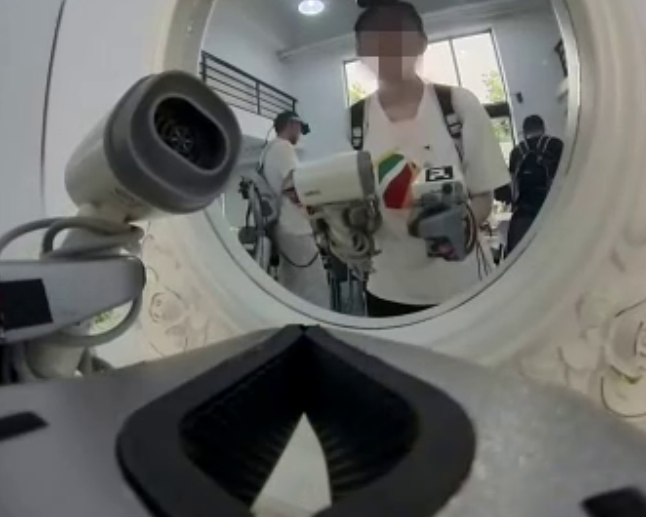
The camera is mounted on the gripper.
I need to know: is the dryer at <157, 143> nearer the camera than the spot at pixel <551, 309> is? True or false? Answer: True.
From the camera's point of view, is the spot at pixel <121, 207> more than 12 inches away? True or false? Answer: False.
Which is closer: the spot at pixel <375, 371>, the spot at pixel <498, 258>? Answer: The spot at pixel <375, 371>.
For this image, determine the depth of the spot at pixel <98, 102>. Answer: Approx. 17.1 inches.
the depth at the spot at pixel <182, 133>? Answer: Approx. 4.8 inches.
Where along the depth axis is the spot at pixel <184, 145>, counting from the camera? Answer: Approx. 4.9 inches.
